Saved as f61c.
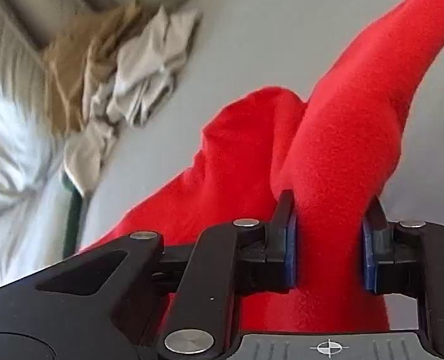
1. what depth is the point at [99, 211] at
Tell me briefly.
Depth: 718 mm.
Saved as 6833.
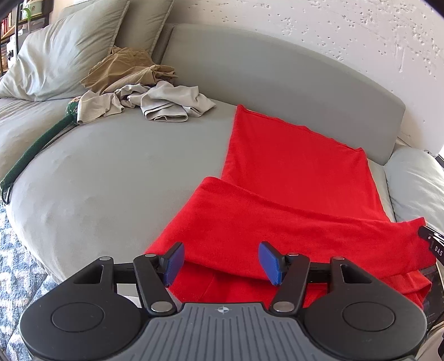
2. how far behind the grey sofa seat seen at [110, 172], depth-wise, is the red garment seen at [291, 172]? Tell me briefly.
by 100 mm
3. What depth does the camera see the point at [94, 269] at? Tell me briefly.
The point at [94, 269] sits about 76 mm away.
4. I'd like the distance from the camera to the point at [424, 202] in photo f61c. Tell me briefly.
Its depth is about 281 mm.
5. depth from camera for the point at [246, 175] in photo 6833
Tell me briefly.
That's 343 mm.
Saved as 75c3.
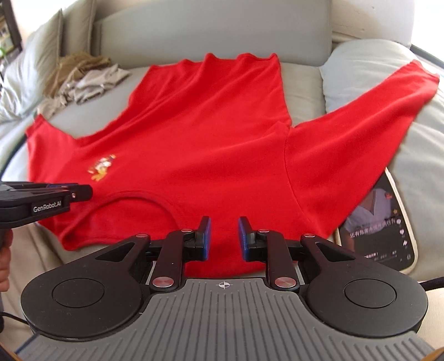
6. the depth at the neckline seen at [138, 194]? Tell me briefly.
Depth: 213 mm.
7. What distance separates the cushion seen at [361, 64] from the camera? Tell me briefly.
Around 326 mm.
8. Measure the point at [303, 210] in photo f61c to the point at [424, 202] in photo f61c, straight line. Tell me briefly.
Estimated: 194 mm.
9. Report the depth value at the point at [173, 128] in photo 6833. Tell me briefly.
Its depth is about 425 mm.
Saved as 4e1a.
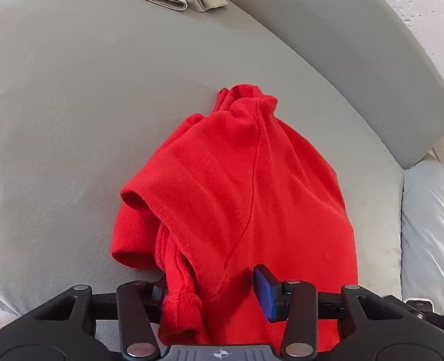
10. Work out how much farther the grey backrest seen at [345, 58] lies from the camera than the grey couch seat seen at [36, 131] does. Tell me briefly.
Around 355 mm, I think.
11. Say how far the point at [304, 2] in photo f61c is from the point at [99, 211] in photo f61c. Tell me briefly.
Estimated: 440 mm.
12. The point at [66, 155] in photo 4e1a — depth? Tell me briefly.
About 153 mm.
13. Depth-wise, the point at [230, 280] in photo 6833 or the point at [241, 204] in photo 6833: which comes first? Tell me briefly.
That's the point at [230, 280] in photo 6833.
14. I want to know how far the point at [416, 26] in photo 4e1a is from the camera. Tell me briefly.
About 481 mm.
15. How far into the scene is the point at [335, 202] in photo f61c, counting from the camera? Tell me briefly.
Close to 116 mm.
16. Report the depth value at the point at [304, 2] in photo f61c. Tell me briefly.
About 474 mm from the camera.
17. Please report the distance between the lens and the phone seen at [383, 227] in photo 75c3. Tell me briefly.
It's about 156 mm away.
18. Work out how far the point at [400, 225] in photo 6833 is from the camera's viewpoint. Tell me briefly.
Somewhere near 288 mm.
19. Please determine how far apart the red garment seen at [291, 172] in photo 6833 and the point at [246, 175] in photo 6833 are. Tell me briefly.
Looks like 103 mm.
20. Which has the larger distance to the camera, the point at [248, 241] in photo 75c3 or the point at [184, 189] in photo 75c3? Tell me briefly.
Probably the point at [184, 189] in photo 75c3.
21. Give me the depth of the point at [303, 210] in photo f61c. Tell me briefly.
Close to 118 mm.
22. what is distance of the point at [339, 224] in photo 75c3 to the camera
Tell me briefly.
The point at [339, 224] in photo 75c3 sits about 183 mm away.
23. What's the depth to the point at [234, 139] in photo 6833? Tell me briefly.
Around 429 mm.
